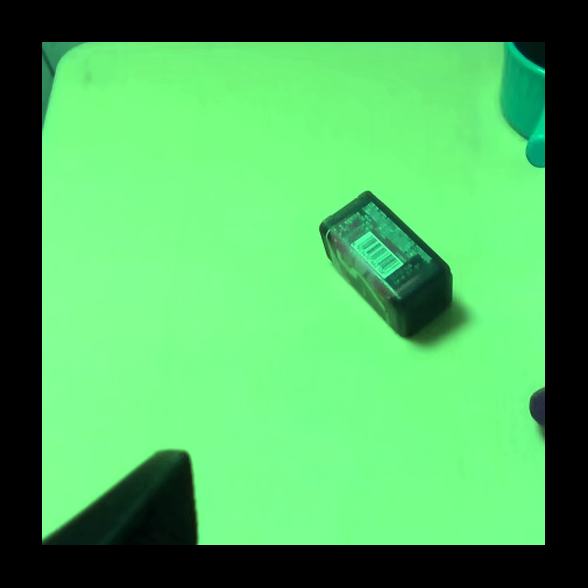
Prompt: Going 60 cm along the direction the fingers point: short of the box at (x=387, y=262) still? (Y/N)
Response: N

